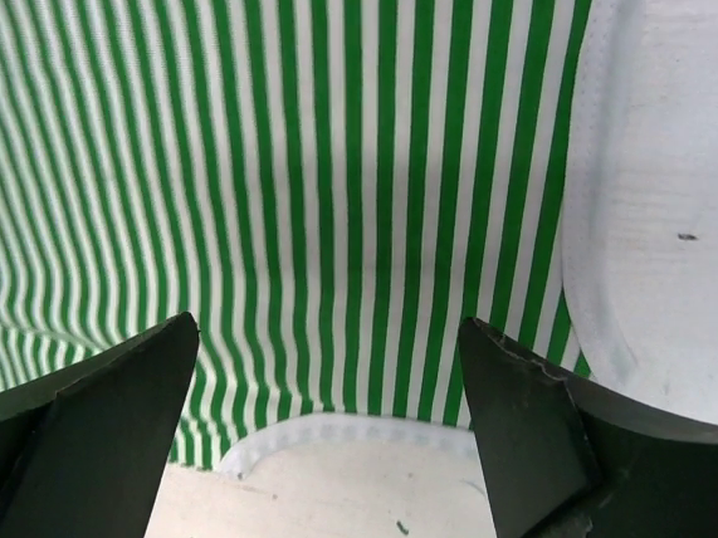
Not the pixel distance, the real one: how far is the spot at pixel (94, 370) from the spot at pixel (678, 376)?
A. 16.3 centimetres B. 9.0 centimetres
A
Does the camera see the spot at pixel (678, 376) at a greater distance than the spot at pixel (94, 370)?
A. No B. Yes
B
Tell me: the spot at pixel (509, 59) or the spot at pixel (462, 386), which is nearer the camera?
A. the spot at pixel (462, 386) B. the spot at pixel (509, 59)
B
